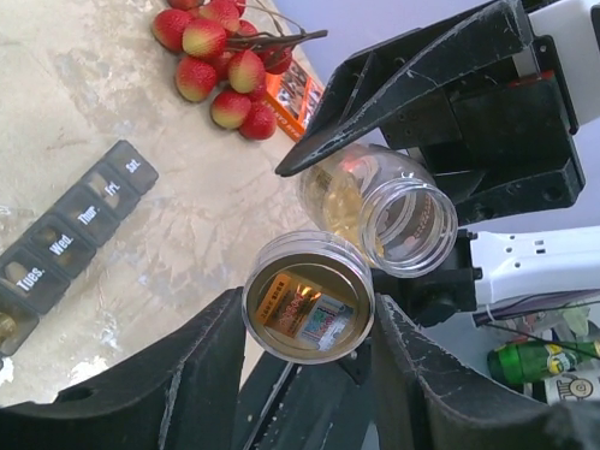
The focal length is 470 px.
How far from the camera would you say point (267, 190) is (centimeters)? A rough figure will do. 51
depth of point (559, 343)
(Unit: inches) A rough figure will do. 29
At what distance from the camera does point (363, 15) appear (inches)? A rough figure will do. 27
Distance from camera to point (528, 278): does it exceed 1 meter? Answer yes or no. No
